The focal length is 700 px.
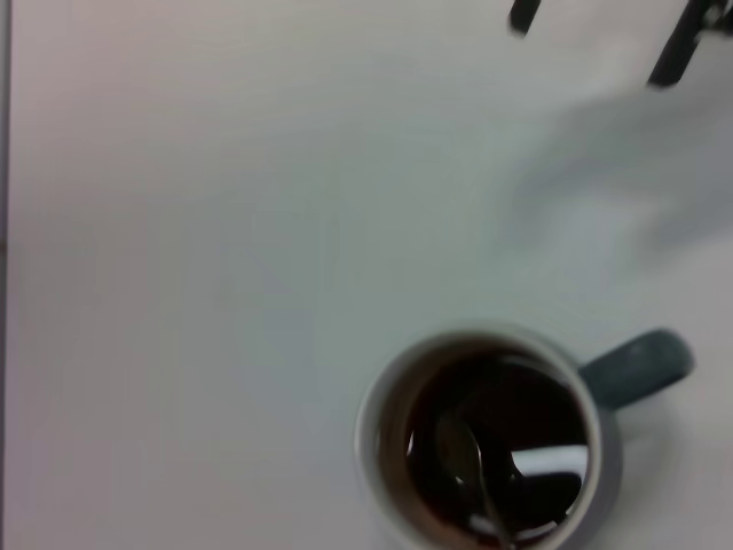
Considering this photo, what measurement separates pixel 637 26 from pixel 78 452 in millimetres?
347

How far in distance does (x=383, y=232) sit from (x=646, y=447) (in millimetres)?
150

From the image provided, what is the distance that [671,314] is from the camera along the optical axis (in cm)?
29.1

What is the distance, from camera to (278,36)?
38.9 centimetres

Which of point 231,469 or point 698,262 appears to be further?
point 231,469

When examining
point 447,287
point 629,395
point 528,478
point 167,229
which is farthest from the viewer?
point 167,229

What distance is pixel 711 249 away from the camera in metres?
0.292

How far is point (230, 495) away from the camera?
33.6cm

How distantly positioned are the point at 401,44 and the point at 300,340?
16.1 centimetres

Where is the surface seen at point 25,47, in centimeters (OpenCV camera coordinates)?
(-21.3, -14.8, 45.1)

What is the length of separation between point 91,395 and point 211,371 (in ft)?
0.237

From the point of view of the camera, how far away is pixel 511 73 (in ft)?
1.111

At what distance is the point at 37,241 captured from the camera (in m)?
0.411

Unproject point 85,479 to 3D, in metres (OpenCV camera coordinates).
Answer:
(-0.141, 0.104, 0.364)

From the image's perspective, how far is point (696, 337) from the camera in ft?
0.939

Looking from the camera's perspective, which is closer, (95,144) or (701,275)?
(701,275)

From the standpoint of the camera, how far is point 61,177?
16.38 inches

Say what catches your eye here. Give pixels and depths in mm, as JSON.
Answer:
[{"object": "cup", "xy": [373, 457], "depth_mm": 240}]
